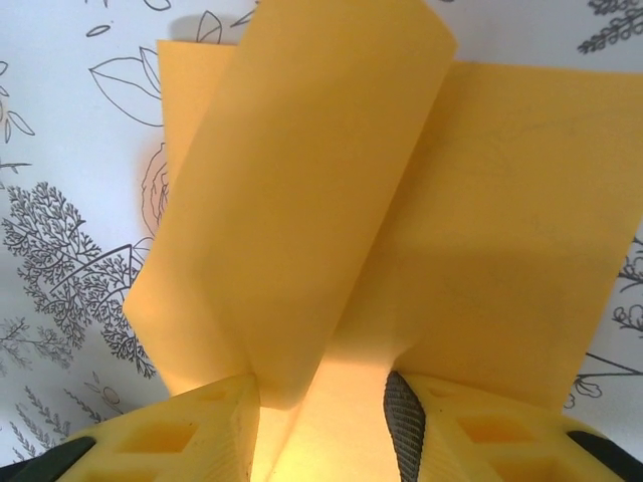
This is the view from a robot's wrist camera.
**Question:** Depth estimate for the spot at pixel 510,115, please. In millimetres, please.
**Answer:** About 64 mm from the camera.

**Question:** Please determine how far apart the spot at pixel 510,115 and the spot at pixel 513,211 are. In millimetres, please.
**Answer:** Just about 16 mm.

**Question:** Is the distance from the camera to the spot at pixel 513,211 smaller than the distance from the camera to the spot at pixel 9,217? Return a boolean.
**Answer:** true

**Question:** does the camera sit more than 44 mm from the spot at pixel 386,358
Return a boolean.
**Answer:** true

